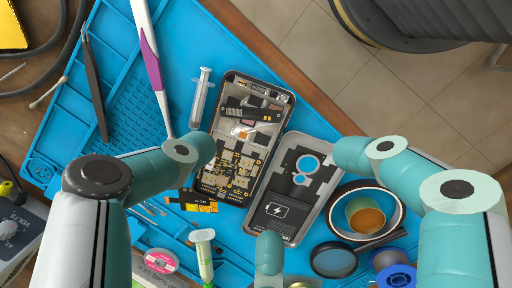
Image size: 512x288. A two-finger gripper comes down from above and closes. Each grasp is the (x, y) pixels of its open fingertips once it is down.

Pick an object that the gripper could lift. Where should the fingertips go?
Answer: [[337, 220], [390, 204]]

